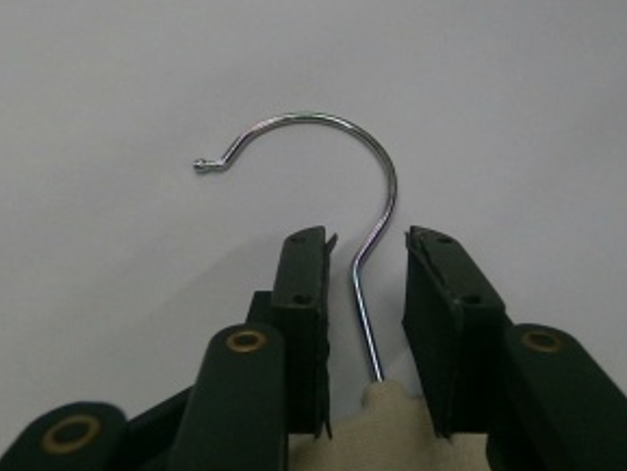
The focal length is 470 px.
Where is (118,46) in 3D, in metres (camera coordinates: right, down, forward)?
(-0.061, -0.059, 0.148)

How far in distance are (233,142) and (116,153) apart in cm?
3.2

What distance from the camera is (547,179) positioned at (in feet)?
0.422

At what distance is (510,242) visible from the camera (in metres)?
0.120

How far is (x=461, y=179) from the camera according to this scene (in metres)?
0.128

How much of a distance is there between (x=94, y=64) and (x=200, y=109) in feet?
0.126

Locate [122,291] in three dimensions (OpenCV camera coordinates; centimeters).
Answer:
(-4.5, 1.3, 11.1)

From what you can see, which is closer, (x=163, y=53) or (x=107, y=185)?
(x=107, y=185)

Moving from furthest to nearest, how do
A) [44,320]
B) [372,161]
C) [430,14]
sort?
[430,14]
[372,161]
[44,320]

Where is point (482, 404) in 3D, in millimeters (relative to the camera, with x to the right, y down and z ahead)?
(27, 27, 73)

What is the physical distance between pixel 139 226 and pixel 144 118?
3.5 centimetres

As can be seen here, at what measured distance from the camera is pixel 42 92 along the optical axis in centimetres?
13.9

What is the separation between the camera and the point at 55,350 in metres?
0.105

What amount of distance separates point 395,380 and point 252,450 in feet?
0.191

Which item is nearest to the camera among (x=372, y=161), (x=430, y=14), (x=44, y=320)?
(x=44, y=320)

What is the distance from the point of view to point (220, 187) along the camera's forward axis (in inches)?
4.93

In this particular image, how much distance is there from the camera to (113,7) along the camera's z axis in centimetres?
15.6

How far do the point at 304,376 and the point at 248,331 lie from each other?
12 millimetres

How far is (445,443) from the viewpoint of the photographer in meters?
0.091

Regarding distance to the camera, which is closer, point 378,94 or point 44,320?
point 44,320

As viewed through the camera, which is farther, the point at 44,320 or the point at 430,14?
the point at 430,14

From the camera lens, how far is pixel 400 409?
0.319 ft

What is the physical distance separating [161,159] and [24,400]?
0.217 feet
